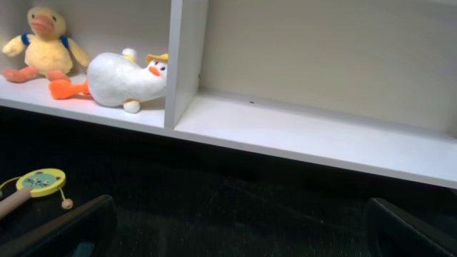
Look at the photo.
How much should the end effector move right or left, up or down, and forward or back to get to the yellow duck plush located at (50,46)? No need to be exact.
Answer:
Left by 30 centimeters, up by 1 centimeter and forward by 32 centimeters.
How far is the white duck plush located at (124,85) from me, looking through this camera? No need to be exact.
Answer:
31 centimeters.
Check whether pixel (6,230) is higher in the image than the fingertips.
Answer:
No.
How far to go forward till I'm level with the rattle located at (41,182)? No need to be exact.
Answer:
15 centimeters.
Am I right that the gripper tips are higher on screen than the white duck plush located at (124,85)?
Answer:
No.
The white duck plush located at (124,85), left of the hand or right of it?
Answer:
Left.
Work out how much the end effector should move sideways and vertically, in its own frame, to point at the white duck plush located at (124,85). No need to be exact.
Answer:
The sideways and vertical offset from the gripper's axis to the white duck plush located at (124,85) is 14 centimeters left and 2 centimeters down.
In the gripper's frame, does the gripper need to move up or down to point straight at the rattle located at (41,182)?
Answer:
For pointing at the rattle located at (41,182), the required vertical shift in the gripper frame is down.
